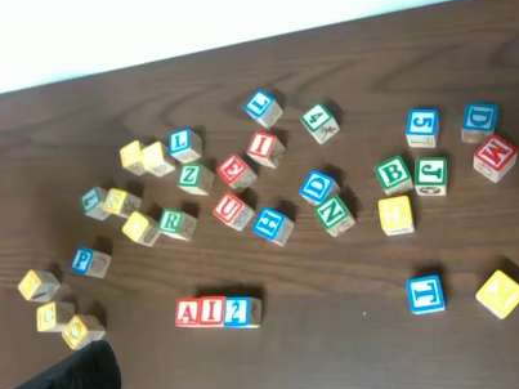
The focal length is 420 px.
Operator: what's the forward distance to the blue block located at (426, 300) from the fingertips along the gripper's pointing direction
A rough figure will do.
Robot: 24cm
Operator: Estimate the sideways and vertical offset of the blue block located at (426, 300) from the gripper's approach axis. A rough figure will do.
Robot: Right 10cm, then down 16cm
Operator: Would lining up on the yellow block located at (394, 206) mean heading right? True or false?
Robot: True
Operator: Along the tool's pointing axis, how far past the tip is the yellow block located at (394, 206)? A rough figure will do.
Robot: 31cm
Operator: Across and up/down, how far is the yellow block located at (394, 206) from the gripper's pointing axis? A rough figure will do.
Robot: Right 8cm, then down 10cm
